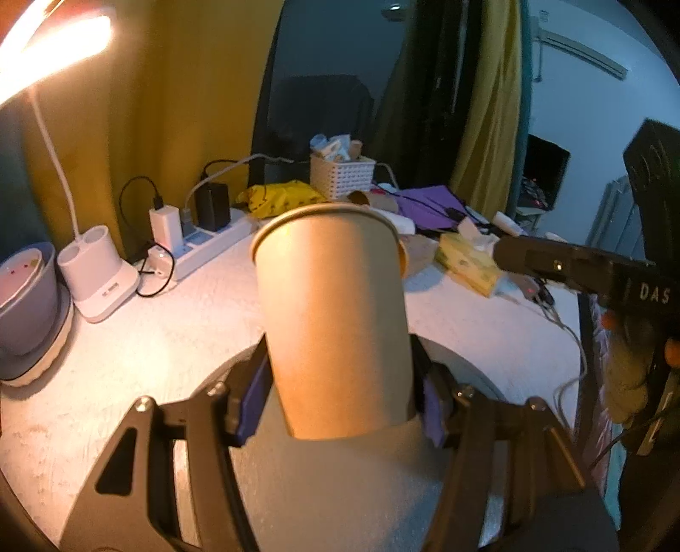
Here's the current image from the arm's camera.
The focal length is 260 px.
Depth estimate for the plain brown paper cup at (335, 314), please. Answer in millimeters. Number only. 82
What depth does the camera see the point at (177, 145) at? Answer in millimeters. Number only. 278
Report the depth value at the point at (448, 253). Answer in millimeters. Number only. 392
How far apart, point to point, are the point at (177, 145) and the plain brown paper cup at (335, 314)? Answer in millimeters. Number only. 353
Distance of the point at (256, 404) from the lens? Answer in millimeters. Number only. 80
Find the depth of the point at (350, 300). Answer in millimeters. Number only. 84
